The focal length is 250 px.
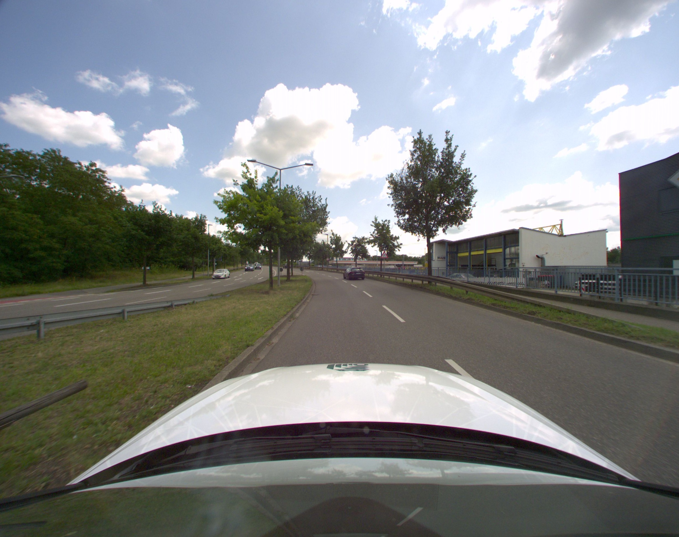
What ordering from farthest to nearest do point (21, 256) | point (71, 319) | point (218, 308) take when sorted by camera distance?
point (21, 256), point (218, 308), point (71, 319)

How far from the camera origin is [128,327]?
6.51 metres

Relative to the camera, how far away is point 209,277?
39984 millimetres

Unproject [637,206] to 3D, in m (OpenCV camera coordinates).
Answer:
(16.39, -3.34, 14.22)

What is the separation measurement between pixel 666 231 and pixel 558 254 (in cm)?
1592

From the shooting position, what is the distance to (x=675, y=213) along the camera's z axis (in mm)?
12709

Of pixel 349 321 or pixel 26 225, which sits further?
pixel 26 225

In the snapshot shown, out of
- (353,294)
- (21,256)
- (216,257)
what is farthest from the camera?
(216,257)

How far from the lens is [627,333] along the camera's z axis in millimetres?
4722

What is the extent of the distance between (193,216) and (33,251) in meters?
16.1

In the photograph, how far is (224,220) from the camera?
14458mm

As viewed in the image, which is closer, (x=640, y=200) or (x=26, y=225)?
(x=640, y=200)

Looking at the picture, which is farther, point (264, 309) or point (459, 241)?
point (459, 241)

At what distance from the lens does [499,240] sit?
30244mm

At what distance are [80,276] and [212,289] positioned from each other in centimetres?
2254

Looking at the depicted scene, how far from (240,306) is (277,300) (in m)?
1.44

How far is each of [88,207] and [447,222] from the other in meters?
37.4

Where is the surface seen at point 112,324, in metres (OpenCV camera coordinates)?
(-6.31, 1.55, 6.92)

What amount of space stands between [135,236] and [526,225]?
1502 inches

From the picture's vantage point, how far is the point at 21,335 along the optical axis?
647 cm

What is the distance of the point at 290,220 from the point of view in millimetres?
14554

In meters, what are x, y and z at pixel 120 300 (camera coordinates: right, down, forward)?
(-12.47, 1.84, 14.13)

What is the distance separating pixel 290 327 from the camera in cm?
660
